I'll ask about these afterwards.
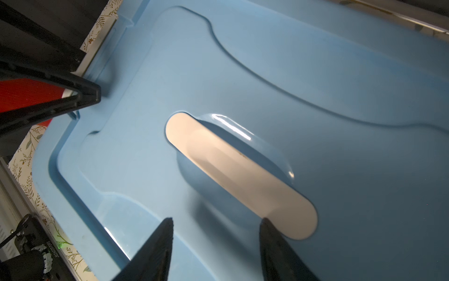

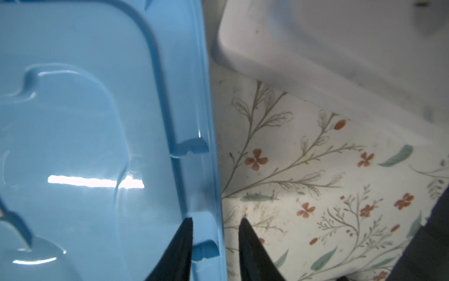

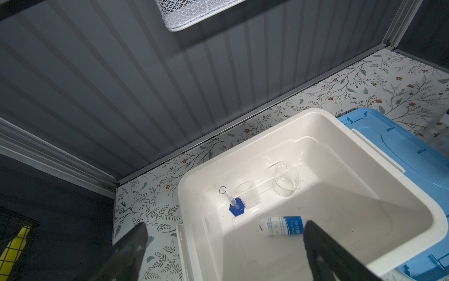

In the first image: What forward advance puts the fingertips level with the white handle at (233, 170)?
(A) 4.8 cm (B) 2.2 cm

B

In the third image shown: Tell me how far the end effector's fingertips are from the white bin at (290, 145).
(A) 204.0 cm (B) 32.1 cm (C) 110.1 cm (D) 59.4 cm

B

